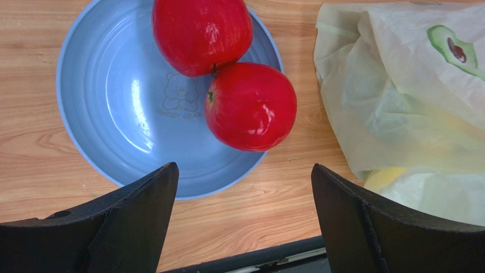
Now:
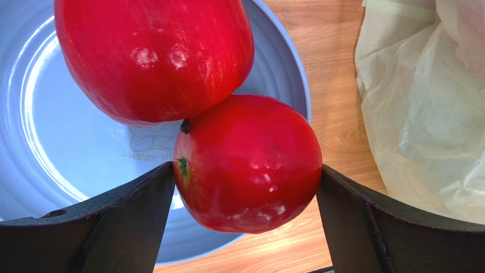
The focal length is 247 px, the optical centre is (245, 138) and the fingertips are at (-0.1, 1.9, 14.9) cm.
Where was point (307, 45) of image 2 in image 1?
[282, 49]
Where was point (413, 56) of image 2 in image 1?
[346, 53]
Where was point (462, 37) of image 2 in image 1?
[372, 41]
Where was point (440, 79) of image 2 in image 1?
[361, 63]
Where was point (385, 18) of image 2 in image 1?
[331, 35]
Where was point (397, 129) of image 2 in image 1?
[340, 95]
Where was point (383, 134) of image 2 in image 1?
[333, 102]
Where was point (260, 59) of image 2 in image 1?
[253, 53]
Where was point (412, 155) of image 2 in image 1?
[348, 107]
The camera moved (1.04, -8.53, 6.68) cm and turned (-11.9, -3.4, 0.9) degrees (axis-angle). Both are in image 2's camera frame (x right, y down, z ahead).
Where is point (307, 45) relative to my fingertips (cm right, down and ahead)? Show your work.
Same point in image 1: (282, 49)
Lens distortion: small
Without the rotation = (282, 49) rotated by (11.9, 3.4, -0.9) degrees = (300, -17)
Shift in y = -17 - 45 = -62 px
Pixels from centre = -17 - 138 = -155 px
Depth = (focal length × move down - pixels from centre × move ahead) / shift = (247 × (-8.53) - (-155) × 6.68) / (-62) = (-2106.91 - (-1035.4)) / (-62) = -1071.51 / (-62) = 17.3 cm
Right of the camera = (x - centre x) × depth / focal length = (307 - 245) × 17.3 / 247 = 4.3 cm
Down from the camera = (y - centre y) × depth / focal length = (45 - 138) × 17.3 / 247 = -6.5 cm
From the fingertips = (right, down, depth) - fingertips = (4.3, -6.5, 17.3) - (-0.1, 1.9, 14.9) = (4.4, -8.4, 2.4) cm
Would closing now pinch that exact spot? no
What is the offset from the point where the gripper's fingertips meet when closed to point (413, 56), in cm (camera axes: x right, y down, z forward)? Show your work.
Same point in image 1: (346, 53)
Lens distortion: small
Without the rotation = (346, 53) rotated by (11.9, 3.4, -0.9) degrees = (373, -15)
Shift in y = -15 - 56 = -71 px
Pixels from centre = -15 - 138 = -153 px
Depth = (focal length × move down - pixels from centre × move ahead) / shift = (247 × (-8.53) - (-153) × 6.68) / (-71) = (-2106.91 - (-1022.04)) / (-71) = -1084.87 / (-71) = 15.3 cm
Right of the camera ≈ 10.5 cm
Down from the camera ≈ -5.2 cm
From the fingertips = (right, down, depth) - fingertips = (10.5, -5.2, 15.3) - (-0.1, 1.9, 14.9) = (10.6, -7.1, 0.4) cm
Would closing now pinch that exact spot? no
